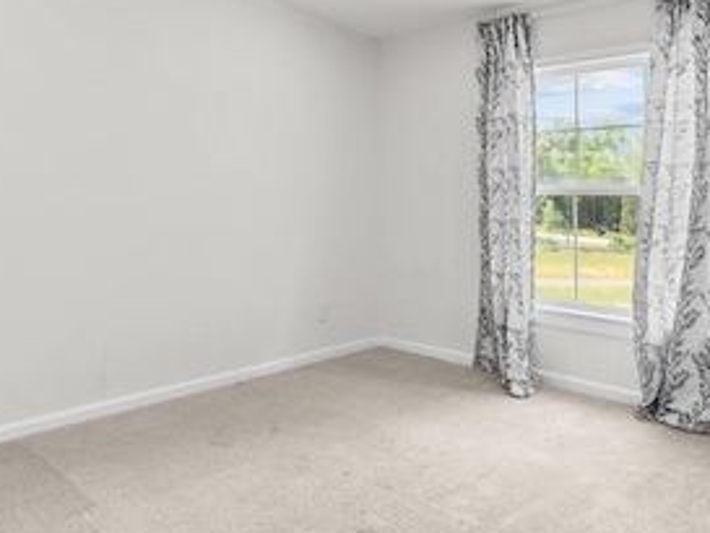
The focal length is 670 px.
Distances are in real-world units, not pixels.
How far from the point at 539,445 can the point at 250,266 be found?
192 cm

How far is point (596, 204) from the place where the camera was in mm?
4051

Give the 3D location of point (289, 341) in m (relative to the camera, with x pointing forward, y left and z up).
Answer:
(4.47, 0.43, -0.45)

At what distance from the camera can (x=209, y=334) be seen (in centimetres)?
398

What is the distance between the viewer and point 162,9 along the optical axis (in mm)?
3516

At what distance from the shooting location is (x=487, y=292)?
4.37 m

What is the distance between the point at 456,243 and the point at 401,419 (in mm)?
1478

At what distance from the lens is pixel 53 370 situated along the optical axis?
10.9 feet

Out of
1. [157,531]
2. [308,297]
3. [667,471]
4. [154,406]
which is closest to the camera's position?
[157,531]

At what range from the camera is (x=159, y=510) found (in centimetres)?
257

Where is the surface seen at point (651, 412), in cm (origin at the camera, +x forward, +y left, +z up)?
(360, -149, -70)

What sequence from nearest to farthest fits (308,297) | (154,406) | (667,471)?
(667,471) < (154,406) < (308,297)

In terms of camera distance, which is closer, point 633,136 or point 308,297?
point 633,136

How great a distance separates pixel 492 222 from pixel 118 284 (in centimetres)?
223

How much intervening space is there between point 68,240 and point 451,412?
7.02 ft

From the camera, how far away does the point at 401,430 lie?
3423mm

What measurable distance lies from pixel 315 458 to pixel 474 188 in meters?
2.17

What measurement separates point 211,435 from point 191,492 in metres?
0.59

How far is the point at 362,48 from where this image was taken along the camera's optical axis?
15.6 ft

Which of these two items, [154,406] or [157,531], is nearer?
[157,531]

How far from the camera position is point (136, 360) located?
3638 millimetres

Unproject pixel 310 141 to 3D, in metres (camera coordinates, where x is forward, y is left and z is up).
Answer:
(4.46, 0.30, 0.86)

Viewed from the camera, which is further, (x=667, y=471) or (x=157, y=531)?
(x=667, y=471)
